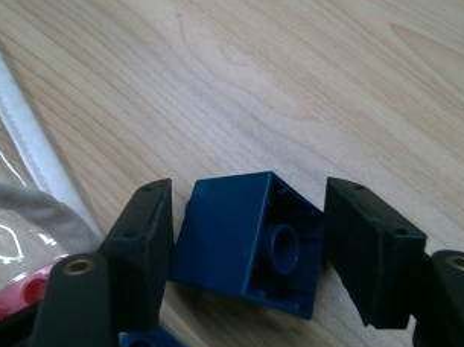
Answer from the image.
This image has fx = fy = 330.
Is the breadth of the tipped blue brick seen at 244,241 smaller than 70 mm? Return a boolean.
True

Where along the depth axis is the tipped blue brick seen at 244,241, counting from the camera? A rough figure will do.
8 cm.

